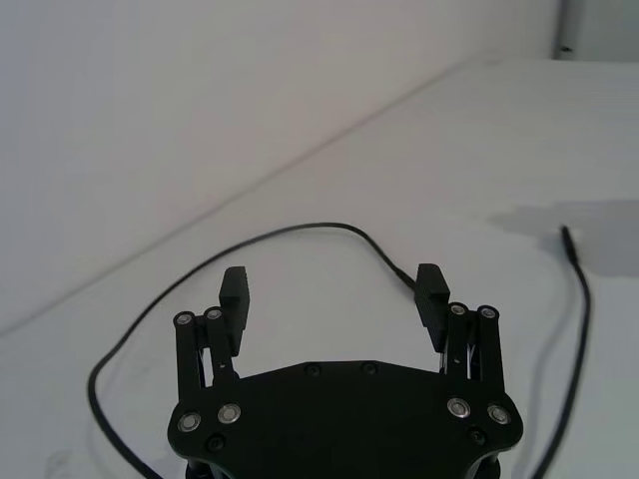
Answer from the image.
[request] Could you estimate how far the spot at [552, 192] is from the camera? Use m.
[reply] Roughly 0.400 meters
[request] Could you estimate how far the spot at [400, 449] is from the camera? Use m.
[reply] Roughly 0.090 meters
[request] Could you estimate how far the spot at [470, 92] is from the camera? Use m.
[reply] Roughly 0.646 meters
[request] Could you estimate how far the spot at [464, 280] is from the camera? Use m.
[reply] Roughly 0.315 meters
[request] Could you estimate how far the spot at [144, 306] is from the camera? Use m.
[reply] Roughly 0.378 meters
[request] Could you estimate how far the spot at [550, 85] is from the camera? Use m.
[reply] Roughly 0.646 meters
